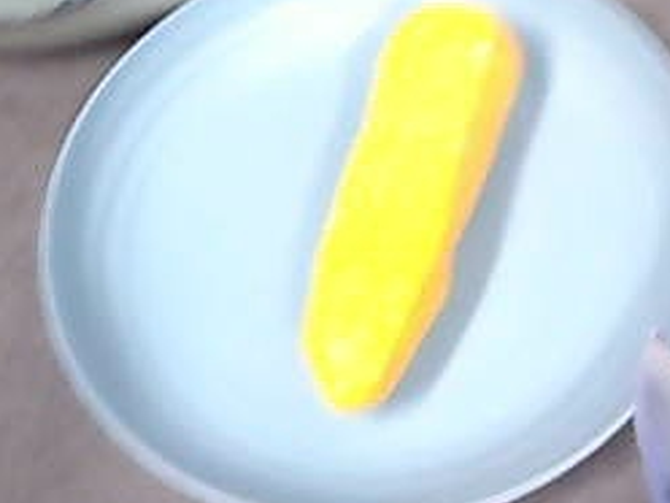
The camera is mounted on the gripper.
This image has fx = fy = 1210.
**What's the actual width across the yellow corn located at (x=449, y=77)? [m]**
0.037 m

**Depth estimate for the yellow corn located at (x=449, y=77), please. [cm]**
35.8 cm

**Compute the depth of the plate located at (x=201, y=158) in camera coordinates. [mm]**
408 mm

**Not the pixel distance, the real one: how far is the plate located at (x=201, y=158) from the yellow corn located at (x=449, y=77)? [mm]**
93 mm

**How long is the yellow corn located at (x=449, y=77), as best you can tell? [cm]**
12.6 cm

